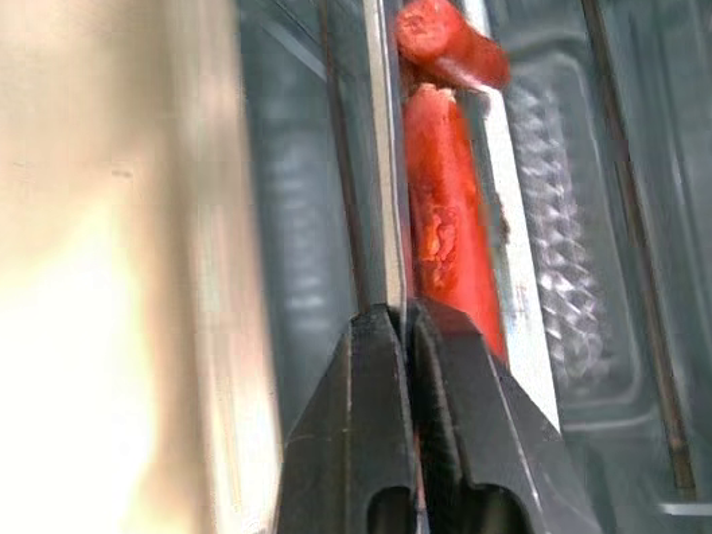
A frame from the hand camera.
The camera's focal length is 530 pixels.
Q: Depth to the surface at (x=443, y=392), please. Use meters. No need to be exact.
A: 0.07 m
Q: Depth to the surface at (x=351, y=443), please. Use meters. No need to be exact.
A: 0.06 m
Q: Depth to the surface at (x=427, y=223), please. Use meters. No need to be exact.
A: 0.11 m
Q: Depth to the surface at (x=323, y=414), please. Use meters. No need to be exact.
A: 0.07 m
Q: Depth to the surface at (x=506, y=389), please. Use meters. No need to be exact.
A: 0.07 m
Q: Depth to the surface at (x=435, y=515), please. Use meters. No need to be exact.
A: 0.06 m
